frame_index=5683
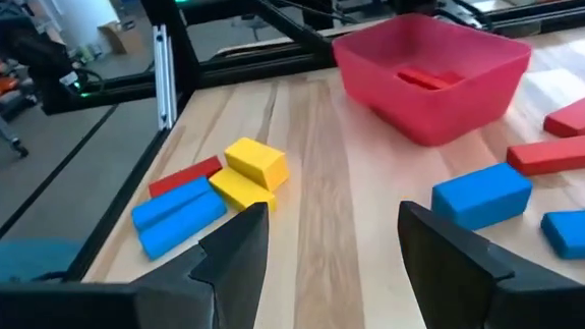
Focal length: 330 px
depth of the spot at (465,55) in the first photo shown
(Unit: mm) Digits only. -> 367
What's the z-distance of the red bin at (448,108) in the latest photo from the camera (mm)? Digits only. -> 287
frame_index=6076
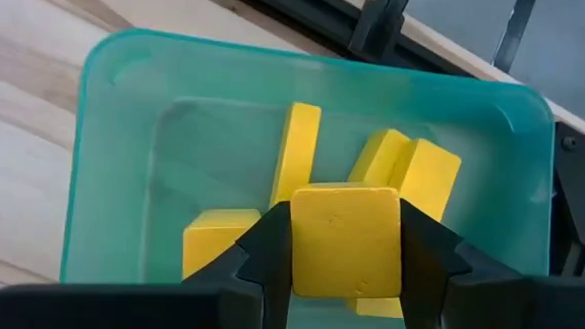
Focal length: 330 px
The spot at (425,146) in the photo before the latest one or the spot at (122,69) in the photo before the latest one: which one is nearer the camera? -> spot at (425,146) in the photo before the latest one
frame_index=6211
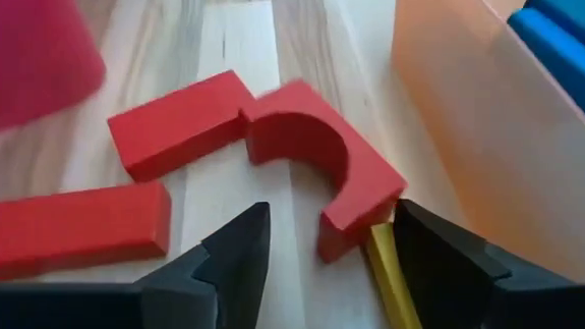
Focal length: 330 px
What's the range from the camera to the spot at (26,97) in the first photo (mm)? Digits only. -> 3051
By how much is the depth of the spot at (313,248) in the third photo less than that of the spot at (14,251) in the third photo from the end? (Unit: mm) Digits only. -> 519
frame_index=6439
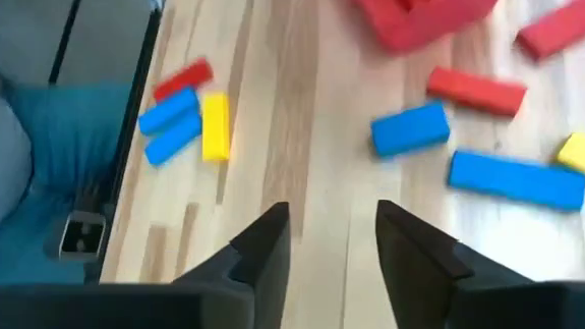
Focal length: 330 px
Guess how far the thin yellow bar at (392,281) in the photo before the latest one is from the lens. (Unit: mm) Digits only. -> 97
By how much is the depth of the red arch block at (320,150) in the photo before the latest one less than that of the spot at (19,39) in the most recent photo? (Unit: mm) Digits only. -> 1967
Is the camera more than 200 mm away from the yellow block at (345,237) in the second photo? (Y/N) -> N.
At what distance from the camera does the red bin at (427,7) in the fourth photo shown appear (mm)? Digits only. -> 260
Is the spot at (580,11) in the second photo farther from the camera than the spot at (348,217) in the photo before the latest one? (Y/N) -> Y.
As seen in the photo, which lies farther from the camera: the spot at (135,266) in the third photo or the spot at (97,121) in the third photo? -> spot at (97,121) in the third photo
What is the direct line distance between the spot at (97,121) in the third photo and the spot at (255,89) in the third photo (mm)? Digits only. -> 75
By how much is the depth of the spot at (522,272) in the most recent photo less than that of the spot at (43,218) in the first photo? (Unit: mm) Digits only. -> 1510
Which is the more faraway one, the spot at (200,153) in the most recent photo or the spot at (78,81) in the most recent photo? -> spot at (78,81) in the most recent photo
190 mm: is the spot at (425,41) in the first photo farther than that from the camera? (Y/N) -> Y.
